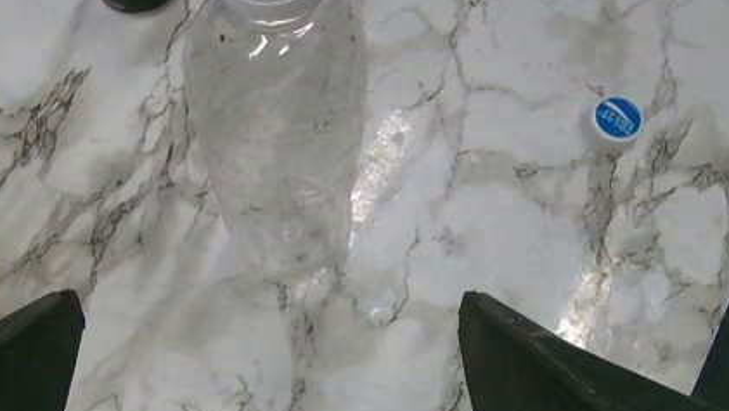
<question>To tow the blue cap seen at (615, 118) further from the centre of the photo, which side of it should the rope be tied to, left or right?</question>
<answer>Right.</answer>
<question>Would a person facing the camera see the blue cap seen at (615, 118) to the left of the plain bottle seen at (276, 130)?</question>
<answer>Yes.</answer>
